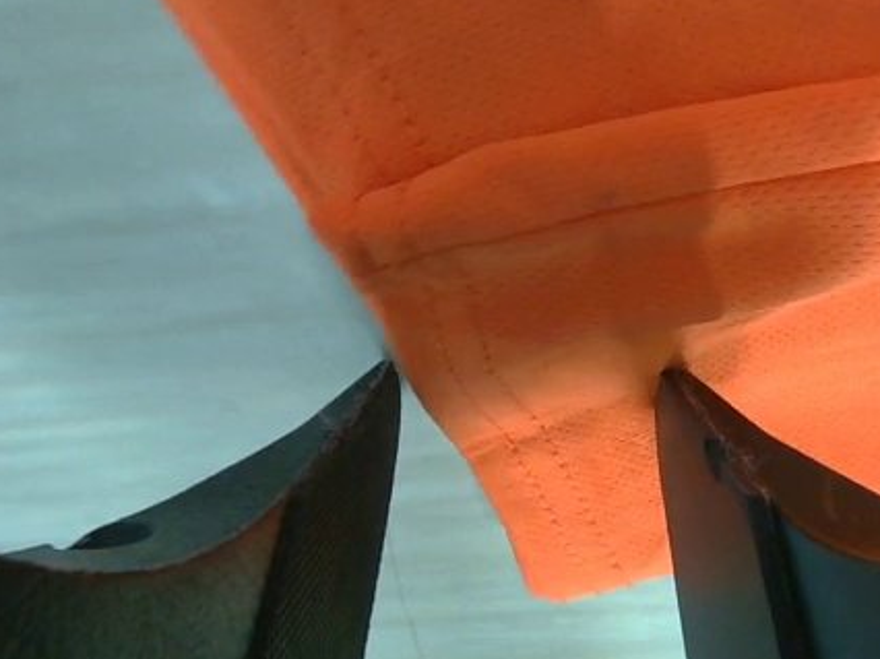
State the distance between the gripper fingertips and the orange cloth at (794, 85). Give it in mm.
approx. 69 mm
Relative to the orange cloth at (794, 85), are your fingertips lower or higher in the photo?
lower
